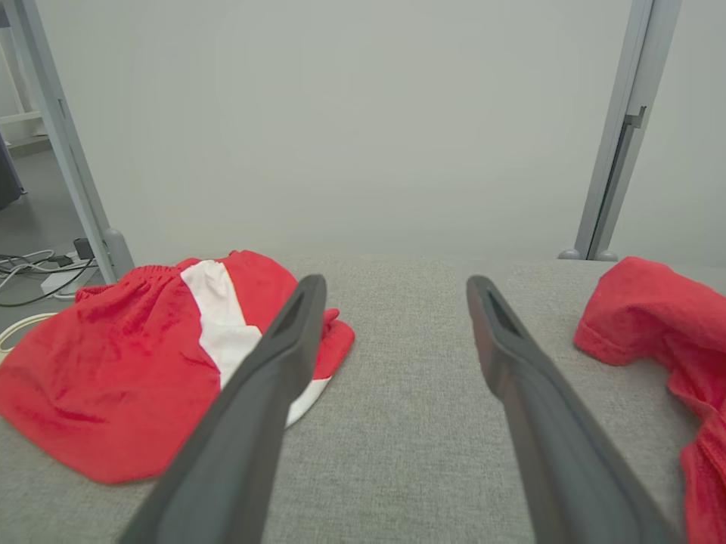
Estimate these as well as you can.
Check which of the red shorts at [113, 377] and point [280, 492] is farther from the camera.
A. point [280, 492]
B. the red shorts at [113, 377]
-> B. the red shorts at [113, 377]
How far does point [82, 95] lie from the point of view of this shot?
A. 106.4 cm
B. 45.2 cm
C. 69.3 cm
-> C. 69.3 cm
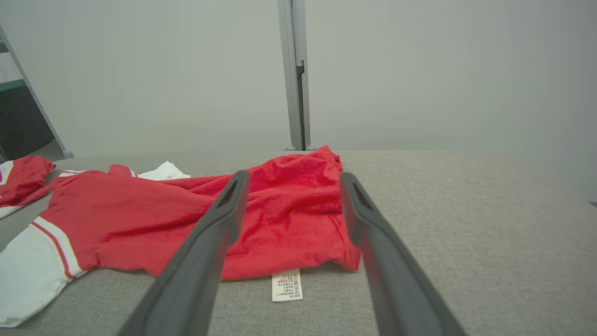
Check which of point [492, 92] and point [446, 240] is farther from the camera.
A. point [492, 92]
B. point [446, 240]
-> A. point [492, 92]
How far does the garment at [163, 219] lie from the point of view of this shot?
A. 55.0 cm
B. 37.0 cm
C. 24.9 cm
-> C. 24.9 cm
